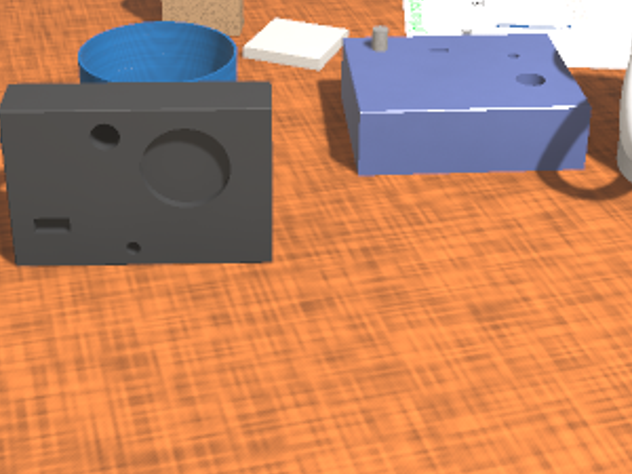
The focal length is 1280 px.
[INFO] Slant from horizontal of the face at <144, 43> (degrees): 89
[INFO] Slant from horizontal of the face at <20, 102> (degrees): 2
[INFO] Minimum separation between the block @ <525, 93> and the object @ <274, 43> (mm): 33
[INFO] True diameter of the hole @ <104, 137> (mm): 12
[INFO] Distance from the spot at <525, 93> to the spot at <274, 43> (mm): 170
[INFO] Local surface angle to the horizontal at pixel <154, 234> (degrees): 90
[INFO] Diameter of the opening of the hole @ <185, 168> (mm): 36
